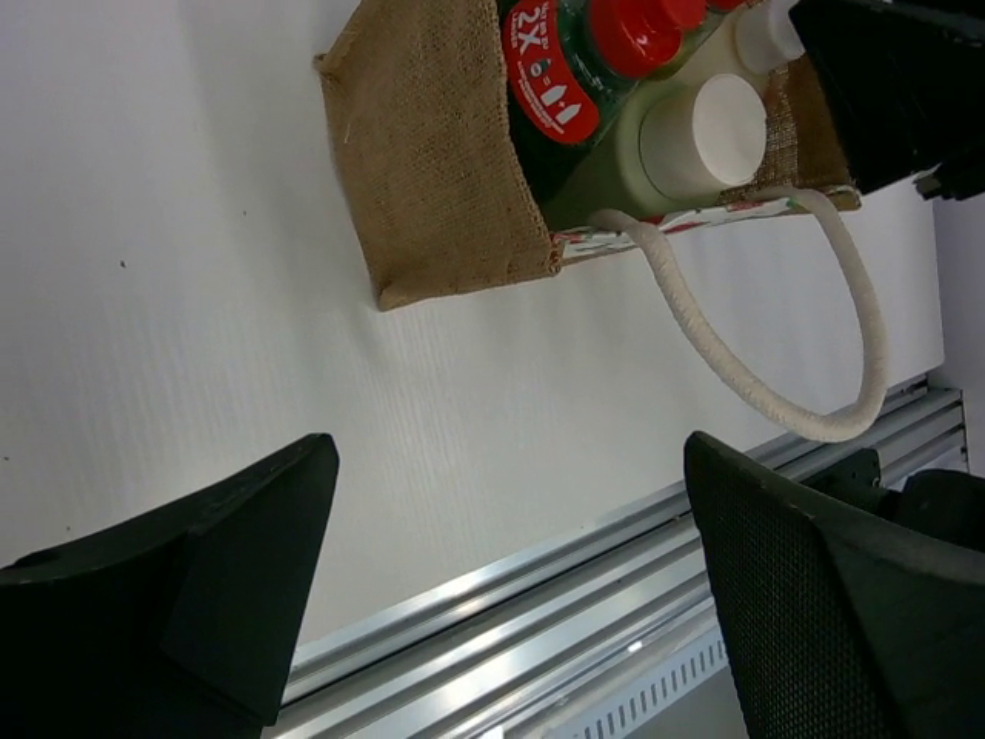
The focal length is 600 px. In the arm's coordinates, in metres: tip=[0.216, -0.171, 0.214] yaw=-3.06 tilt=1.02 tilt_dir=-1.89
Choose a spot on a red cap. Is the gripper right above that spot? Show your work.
Red cap: at (637, 34)
Spot straight below the gripper: (305, 416)
Gap right in the image ≈ 0.048 m
Gap up in the image ≈ 0.121 m
Image right, in the arm's axes = (cos(yaw), sin(yaw)) = (cos(-3.06), sin(-3.06)) = (-0.997, -0.082)
Image up, in the arm's axes = (-sin(yaw), cos(yaw)) = (0.082, -0.997)
Move = gap right × image right + gap up × image up = 0.048 × (-0.997, -0.082) + 0.121 × (0.082, -0.997) = (-0.038, -0.125) m
Target = tip + move = (0.216, -0.171) + (-0.038, -0.125) = (0.178, -0.296) m
Length of the move = √((-0.038)² + (-0.125)²) = 0.131 m
Lined up (within 0.02 m)? 0.131 ≥ 0.02, so no
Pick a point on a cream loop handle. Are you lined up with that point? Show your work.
Cream loop handle: at (839, 427)
Spot straight below the gripper: (305, 416)
Gap right in the image ≈ 0.160 m
Gap up in the image ≈ -0.001 m
Image right, in the arm's axes = (cos(yaw), sin(yaw)) = (cos(-3.06), sin(-3.06)) = (-0.997, -0.082)
Image up, in the arm's axes = (-sin(yaw), cos(yaw)) = (0.082, -0.997)
Move = gap right × image right + gap up × image up = 0.160 × (-0.997, -0.082) + (-0.001) × (0.082, -0.997) = (-0.160, -0.012) m
Target = tip + move = (0.216, -0.171) + (-0.160, -0.012) = (0.056, -0.183) m
Length of the move = √((-0.160)² + (-0.012)²) = 0.160 m
Lined up (within 0.02 m)? 0.160 ≥ 0.02, so no
